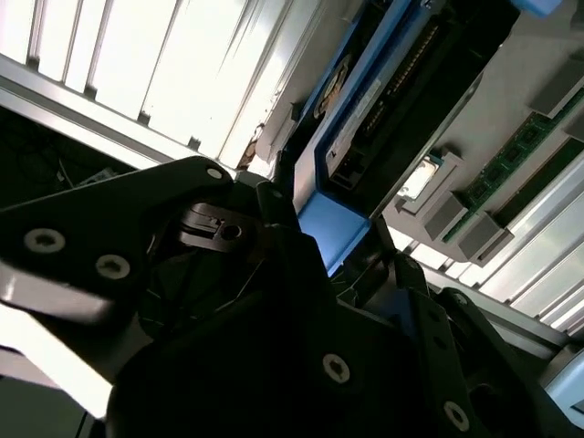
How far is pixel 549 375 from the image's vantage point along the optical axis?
0.357 metres

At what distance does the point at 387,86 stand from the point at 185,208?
66 mm

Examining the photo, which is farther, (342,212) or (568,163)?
(568,163)

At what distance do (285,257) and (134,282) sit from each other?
3.4 cm

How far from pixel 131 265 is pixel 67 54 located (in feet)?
0.802

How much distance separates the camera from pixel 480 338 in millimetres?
105

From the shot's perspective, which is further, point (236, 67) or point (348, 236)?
point (236, 67)

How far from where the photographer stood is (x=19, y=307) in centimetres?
6.0

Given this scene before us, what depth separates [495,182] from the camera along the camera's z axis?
0.251 meters

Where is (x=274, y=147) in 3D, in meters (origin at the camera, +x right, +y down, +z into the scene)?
(-0.011, -0.048, 0.248)

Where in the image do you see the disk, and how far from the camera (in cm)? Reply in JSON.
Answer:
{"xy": [382, 101], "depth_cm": 10.4}

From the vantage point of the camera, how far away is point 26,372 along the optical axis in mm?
69

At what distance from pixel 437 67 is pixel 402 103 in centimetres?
1.3

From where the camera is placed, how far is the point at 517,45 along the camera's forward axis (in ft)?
0.745

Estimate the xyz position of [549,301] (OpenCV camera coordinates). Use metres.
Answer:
(0.246, 0.080, 0.339)

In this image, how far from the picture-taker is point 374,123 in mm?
107

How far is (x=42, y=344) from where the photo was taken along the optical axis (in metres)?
0.061
